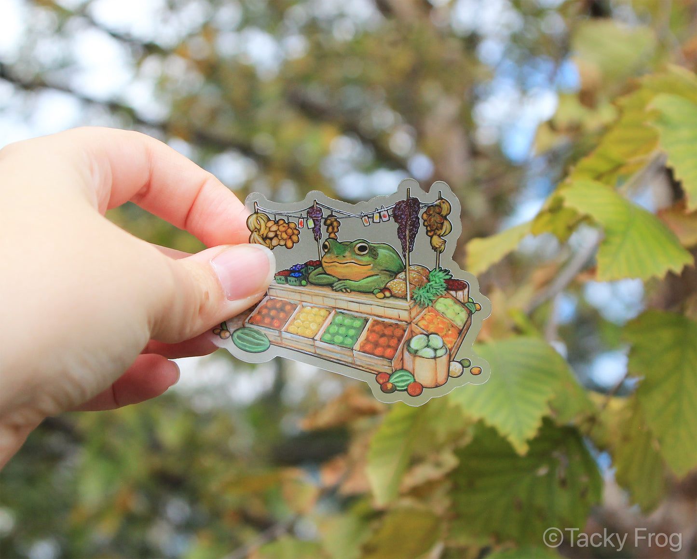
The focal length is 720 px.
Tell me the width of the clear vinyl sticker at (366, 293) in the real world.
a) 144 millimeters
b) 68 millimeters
b)
